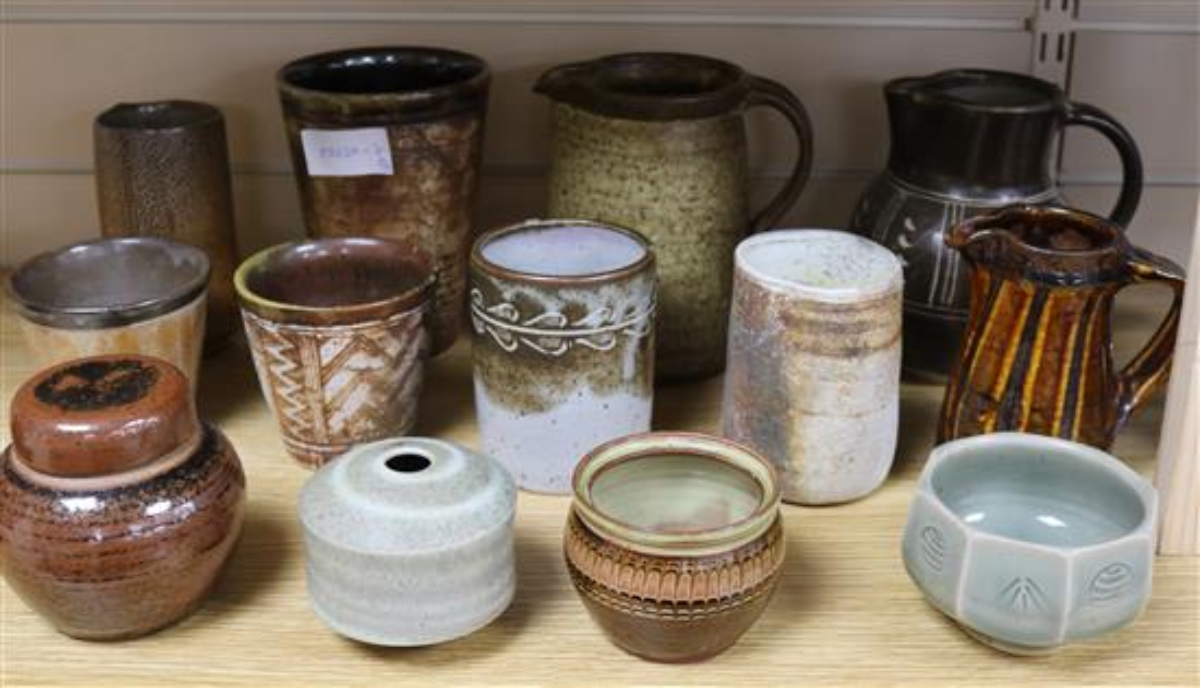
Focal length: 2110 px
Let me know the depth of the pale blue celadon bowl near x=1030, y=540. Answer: Maybe 1.09 m.
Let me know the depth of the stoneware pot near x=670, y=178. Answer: Maybe 1.23 m.
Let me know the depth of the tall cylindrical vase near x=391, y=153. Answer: Maybe 1.23 m.
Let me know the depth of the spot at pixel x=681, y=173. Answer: Maybe 1.23 m.
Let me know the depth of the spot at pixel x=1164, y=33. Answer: Maybe 1.37 m.
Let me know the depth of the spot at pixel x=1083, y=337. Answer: Maybe 1.13 m.
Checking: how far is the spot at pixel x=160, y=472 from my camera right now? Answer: I'd say 1.02 m.
